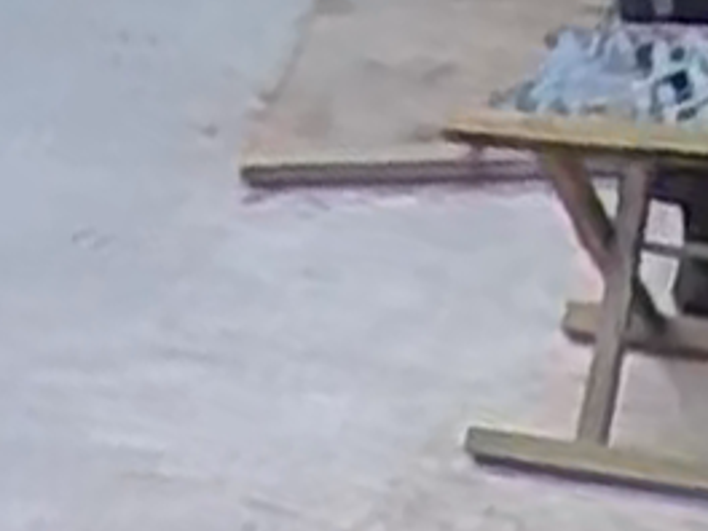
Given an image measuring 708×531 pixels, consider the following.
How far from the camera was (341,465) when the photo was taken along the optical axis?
64.19 inches

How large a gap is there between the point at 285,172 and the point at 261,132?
0.055 metres

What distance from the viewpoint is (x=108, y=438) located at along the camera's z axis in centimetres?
171.0

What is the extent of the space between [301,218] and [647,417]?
17.04 inches

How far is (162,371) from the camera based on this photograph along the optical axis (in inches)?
71.03

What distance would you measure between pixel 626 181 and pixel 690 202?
0.167 feet

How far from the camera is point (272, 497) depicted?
1.592m

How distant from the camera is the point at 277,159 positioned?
2.040 meters

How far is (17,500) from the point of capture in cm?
158.1

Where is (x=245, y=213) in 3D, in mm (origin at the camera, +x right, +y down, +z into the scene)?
(-111, -54, 2083)

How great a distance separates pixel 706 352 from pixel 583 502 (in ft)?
0.928

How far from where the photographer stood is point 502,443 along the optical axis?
1625 mm

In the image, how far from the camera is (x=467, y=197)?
6.621ft

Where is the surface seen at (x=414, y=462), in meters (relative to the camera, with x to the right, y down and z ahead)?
(0.047, 0.155, 1.620)

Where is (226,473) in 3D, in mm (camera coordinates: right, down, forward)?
(-101, 166, 1623)

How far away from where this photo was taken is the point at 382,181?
209.6 centimetres
